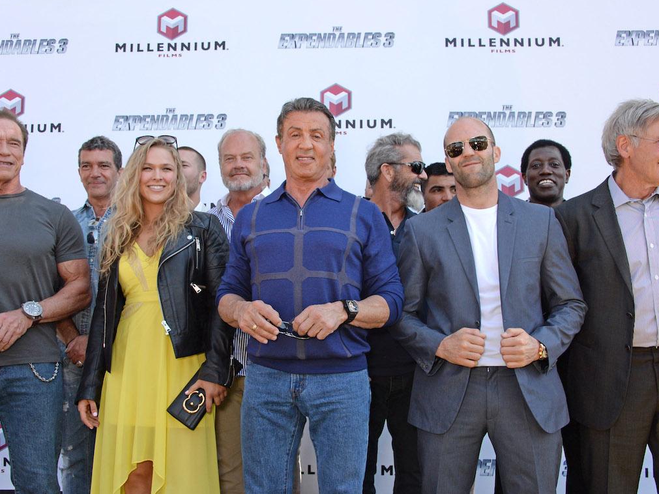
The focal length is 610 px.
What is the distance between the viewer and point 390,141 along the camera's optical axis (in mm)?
3758

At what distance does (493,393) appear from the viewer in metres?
2.41

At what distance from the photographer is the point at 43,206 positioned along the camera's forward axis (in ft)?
10.1

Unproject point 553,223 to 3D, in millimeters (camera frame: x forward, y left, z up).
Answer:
(2607, -962, 102)

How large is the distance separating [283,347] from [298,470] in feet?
4.68

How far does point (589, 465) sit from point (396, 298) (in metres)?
1.17

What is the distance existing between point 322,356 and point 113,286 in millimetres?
1072

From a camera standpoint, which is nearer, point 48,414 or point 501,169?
point 48,414

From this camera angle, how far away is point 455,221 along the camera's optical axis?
8.56 feet

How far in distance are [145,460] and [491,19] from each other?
3.92 metres

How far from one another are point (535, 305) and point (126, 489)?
1.96 meters

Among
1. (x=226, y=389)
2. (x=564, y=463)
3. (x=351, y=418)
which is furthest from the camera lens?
(x=564, y=463)

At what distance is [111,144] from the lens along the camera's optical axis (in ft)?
13.5

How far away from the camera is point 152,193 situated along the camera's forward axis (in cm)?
289

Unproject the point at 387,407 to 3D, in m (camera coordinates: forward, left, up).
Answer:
(3.30, -0.32, -0.87)

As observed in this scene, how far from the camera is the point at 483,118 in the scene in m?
4.66

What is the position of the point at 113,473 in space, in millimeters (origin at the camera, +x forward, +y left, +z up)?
(2674, 950, -997)

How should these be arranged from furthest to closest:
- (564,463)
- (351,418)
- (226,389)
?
(564,463) > (226,389) > (351,418)

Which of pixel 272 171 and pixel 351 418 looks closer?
pixel 351 418

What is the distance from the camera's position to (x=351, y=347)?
7.89 ft

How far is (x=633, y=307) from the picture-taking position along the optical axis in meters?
2.57

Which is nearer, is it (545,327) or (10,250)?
(545,327)

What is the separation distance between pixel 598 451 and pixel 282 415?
4.58ft
